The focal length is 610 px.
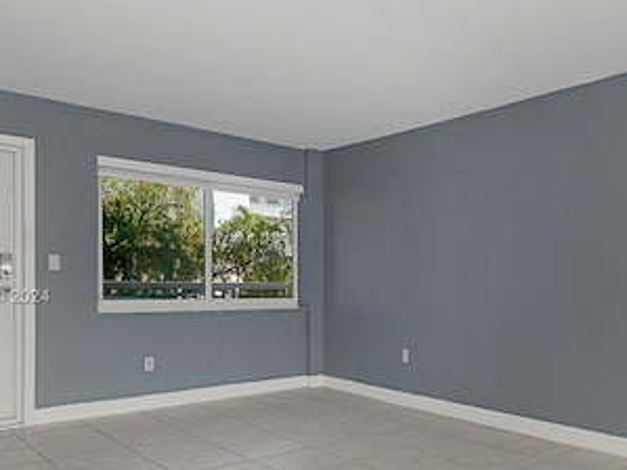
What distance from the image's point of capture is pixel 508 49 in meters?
3.54

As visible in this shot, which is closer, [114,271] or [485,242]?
[485,242]

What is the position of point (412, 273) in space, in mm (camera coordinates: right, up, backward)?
(899, -349, -5380)

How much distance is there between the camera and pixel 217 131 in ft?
19.7

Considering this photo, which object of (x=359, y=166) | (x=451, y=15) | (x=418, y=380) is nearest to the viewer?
(x=451, y=15)

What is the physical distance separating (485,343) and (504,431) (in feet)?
2.28

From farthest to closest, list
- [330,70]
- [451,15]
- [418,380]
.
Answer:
[418,380] → [330,70] → [451,15]

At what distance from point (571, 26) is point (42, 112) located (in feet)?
13.1

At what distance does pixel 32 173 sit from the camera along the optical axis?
206 inches

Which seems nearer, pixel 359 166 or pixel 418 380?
pixel 418 380

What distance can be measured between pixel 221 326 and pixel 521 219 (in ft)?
9.90

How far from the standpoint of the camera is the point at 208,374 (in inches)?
229

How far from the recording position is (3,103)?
5187 millimetres

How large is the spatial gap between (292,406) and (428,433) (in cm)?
151

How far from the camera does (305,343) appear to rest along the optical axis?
251 inches

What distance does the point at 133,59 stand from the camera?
4.27 m

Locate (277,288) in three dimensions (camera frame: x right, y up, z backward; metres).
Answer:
(-0.31, -0.56, -6.44)

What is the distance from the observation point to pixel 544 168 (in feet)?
13.7

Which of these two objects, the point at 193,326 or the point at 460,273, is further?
the point at 193,326

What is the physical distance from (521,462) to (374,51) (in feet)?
8.75

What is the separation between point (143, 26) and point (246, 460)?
255cm

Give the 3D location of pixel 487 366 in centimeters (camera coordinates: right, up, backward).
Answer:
(136, -102, -451)

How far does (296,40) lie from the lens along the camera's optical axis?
3725mm
